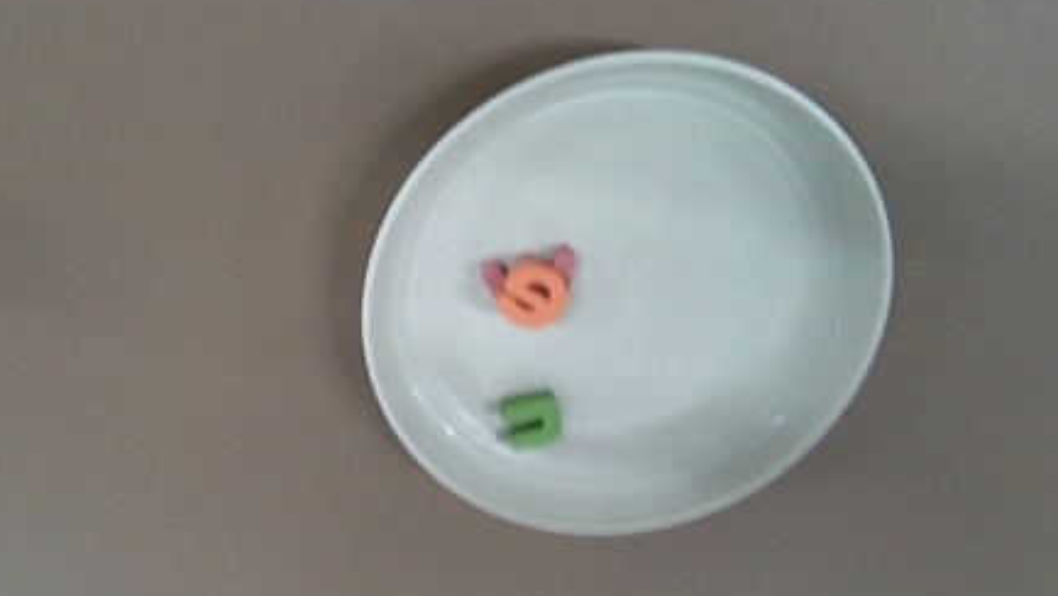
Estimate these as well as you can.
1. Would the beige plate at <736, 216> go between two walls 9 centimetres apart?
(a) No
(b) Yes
a
